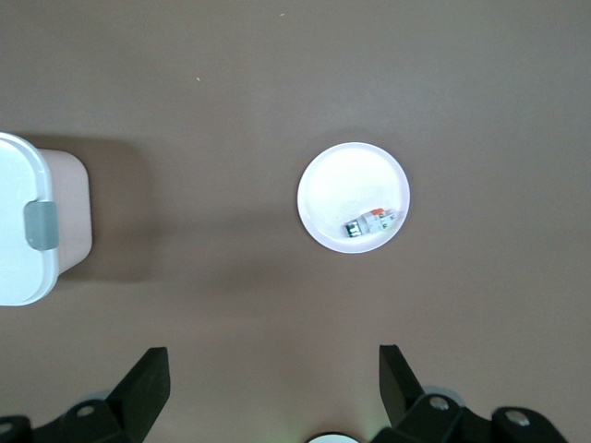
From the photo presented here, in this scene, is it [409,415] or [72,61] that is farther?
[72,61]

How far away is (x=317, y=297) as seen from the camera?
25.23 inches

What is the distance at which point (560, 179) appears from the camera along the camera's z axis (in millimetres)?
589

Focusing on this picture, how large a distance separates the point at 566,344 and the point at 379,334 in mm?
339

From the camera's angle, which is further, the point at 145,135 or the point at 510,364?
the point at 510,364

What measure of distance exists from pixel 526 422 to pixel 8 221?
1.927 feet

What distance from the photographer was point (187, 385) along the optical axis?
682 millimetres

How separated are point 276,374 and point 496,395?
415 millimetres

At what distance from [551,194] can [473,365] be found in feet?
1.093

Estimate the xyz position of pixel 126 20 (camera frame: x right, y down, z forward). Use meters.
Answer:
(-0.273, -0.324, 0.566)

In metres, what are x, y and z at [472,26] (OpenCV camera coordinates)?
(0.272, -0.307, 0.552)

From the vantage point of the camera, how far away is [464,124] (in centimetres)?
57.9

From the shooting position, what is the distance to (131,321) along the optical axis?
66.1 cm

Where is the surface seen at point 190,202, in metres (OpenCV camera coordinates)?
(-0.185, -0.035, 0.616)

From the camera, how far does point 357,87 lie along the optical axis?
57.4 cm

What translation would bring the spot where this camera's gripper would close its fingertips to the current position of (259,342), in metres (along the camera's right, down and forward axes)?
(-0.059, 0.162, 0.497)

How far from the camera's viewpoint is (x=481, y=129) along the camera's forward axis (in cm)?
57.9

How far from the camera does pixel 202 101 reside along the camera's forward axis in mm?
585

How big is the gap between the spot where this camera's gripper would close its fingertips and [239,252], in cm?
47.5

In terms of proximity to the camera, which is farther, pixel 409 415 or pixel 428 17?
pixel 428 17

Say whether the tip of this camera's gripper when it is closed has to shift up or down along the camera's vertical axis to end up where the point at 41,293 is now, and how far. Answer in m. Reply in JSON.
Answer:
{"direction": "down", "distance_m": 0.038}

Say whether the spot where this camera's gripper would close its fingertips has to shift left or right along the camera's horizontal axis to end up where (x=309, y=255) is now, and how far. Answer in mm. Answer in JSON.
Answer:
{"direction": "right", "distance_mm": 32}

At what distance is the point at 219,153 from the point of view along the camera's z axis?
60.0 centimetres

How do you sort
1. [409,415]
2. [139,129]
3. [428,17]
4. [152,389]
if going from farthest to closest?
1. [139,129]
2. [428,17]
3. [152,389]
4. [409,415]

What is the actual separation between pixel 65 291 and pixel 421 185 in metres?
0.666

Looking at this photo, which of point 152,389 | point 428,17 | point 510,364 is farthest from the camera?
point 510,364

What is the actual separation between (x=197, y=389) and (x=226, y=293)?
0.679ft
